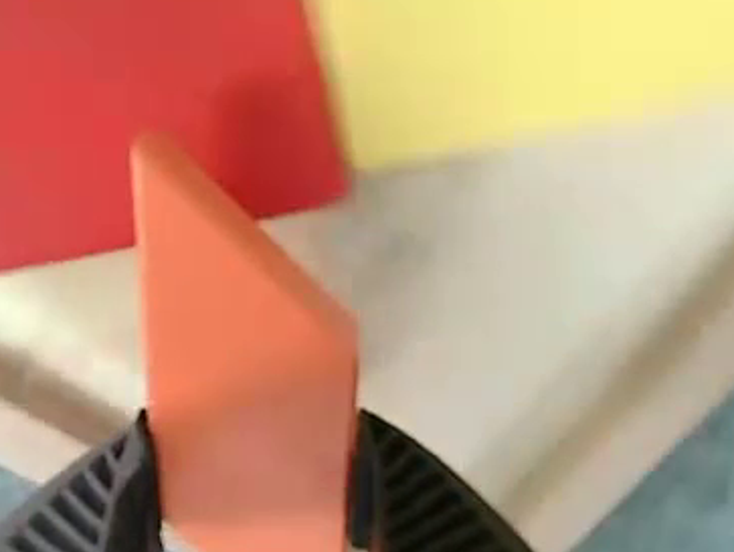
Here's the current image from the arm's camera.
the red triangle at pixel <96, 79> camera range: 10.8 cm
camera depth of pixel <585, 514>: 14.0 cm
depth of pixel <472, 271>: 13.1 cm
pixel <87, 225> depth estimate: 11.4 cm
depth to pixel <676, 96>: 11.7 cm
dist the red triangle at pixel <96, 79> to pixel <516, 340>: 6.9 cm
